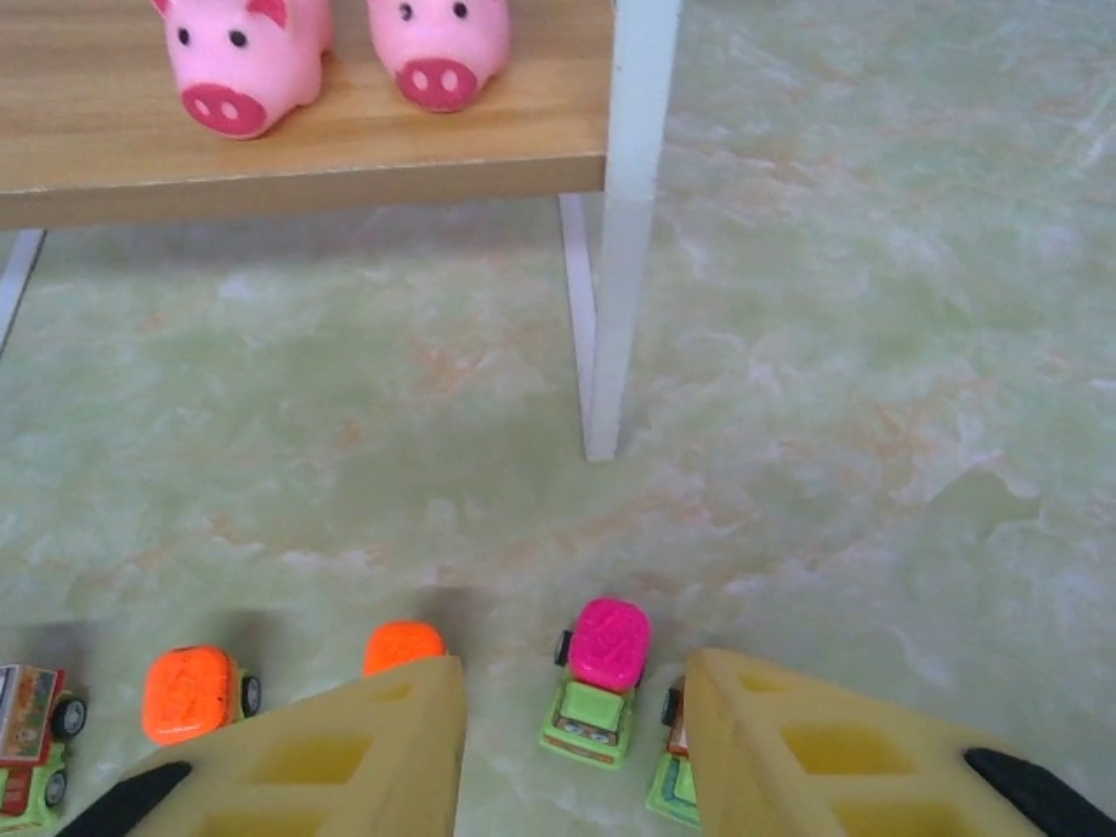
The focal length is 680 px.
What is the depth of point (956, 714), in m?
0.246
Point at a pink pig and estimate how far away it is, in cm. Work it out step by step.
Location: (246, 56)
Opposite edges: (173, 69), (321, 69)
Apparent size = 321 - 173 = 148 px
Actual size ≈ 3.0 cm
Distance from the camera = focal length · actual size / apparent size = 680 · 3.0 / 148 = 13.8 cm
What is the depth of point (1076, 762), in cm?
23.9
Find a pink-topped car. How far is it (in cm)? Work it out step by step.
Location: (586, 728)
Opposite edges: (579, 759), (612, 598)
Apparent size = √((612 - 579)² + (759 - 598)²) = 164 px
Actual size ≈ 5.5 cm
Distance from the camera = focal length · actual size / apparent size = 680 · 5.5 / 164 = 22.8 cm
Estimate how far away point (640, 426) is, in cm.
30.2
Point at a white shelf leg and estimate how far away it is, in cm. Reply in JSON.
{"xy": [28, 243], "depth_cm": 34.8}
